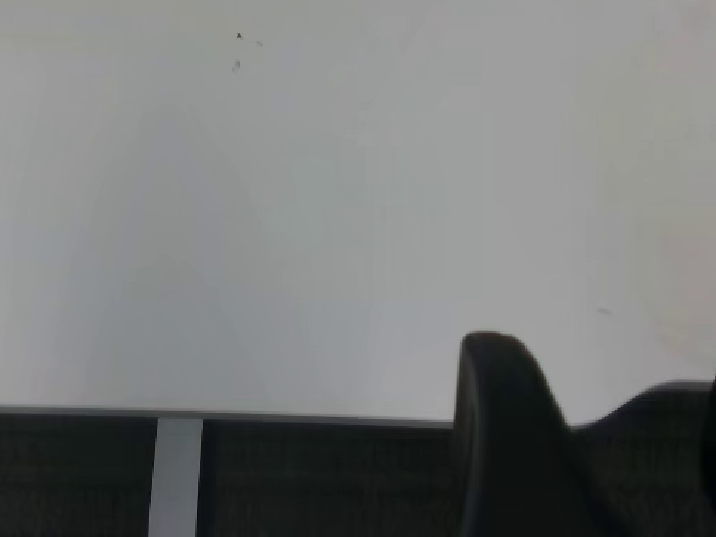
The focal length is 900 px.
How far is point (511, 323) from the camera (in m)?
0.49
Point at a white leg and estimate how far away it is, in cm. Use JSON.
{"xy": [172, 515], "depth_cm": 118.9}
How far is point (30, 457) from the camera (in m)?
1.23
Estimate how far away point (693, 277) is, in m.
0.50
